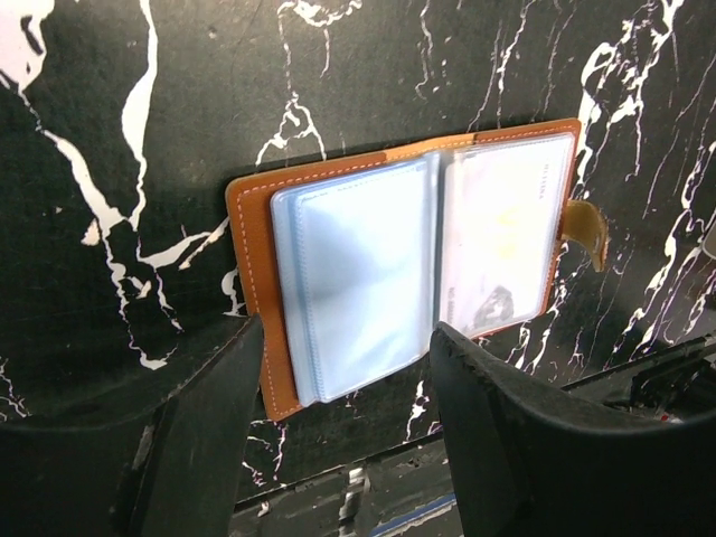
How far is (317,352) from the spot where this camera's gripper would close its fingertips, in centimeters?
3.0

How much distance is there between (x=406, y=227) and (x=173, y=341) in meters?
0.094

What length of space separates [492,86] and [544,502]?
0.512 feet

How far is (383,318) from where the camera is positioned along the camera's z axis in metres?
0.184

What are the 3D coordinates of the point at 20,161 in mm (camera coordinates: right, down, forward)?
(-84, -28, 110)

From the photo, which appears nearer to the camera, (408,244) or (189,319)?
(189,319)

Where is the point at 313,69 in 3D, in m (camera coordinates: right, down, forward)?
(-0.011, -0.063, 0.136)

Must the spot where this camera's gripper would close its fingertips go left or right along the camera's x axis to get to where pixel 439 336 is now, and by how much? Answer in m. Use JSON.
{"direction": "right", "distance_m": 0.028}

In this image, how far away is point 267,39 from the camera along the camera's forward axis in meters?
0.126

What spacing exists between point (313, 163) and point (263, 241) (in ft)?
0.100

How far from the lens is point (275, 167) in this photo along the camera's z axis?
143 mm

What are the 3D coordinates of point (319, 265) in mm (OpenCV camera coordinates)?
(-11, -2, 157)

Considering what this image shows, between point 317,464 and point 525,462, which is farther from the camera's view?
point 317,464

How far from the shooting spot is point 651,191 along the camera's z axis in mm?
267

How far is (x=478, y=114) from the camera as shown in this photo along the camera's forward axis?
175mm

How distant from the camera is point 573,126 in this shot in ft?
0.623

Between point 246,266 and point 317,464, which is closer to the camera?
point 246,266

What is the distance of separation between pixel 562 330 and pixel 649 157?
0.378 ft

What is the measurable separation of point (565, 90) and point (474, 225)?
7.6 cm

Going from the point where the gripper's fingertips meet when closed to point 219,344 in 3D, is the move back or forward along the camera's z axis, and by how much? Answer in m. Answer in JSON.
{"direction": "back", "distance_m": 0.034}

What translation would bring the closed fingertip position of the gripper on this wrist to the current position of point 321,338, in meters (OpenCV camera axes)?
(-0.009, 0.007, 0.022)

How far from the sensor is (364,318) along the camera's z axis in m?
0.178

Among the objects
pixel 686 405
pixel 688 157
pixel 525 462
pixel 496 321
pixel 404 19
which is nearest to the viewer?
pixel 525 462

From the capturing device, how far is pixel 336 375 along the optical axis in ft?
0.601

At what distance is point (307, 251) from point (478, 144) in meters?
0.080

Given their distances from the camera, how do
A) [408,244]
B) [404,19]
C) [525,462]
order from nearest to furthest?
[525,462], [404,19], [408,244]

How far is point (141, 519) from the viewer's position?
0.225 ft
